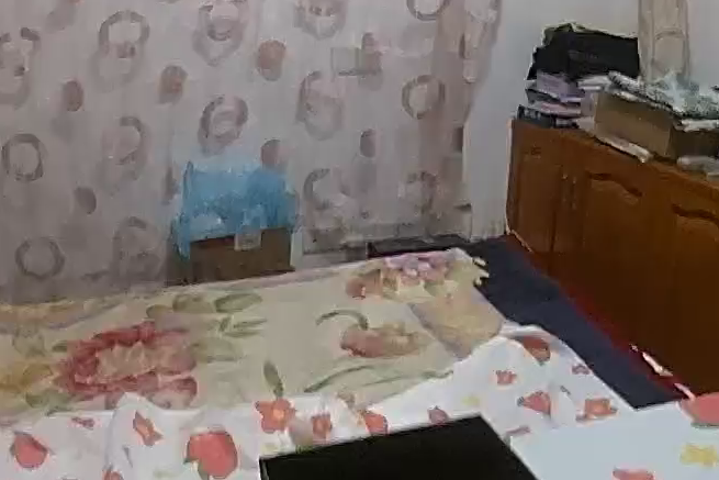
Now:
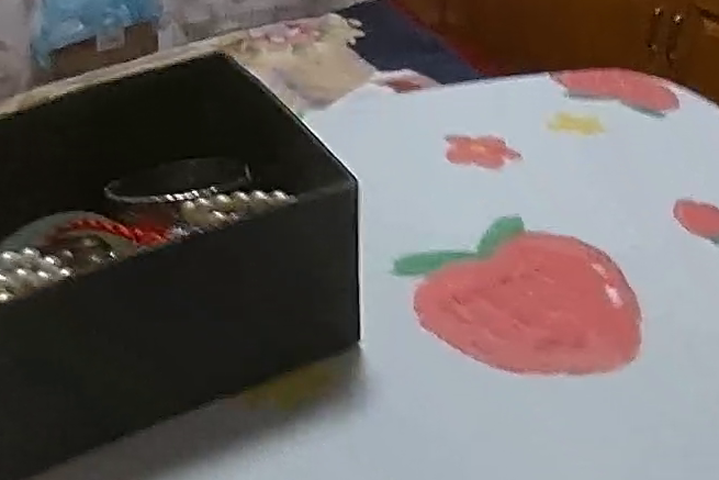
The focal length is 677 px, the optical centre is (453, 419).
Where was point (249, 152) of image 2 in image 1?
out of view
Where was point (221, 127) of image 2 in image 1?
[474, 469]
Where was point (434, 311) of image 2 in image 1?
out of view
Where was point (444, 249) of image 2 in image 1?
out of view
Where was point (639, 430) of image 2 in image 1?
out of view
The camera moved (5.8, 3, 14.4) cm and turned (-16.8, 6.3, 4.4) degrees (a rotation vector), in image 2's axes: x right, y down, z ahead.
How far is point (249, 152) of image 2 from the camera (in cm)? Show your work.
In image 1: out of view, so can't triangulate
Depth ≈ 22.8 cm
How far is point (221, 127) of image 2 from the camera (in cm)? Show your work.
In image 1: (474, 469)
Lens distortion: too large to triangulate
Depth ≈ 23.7 cm
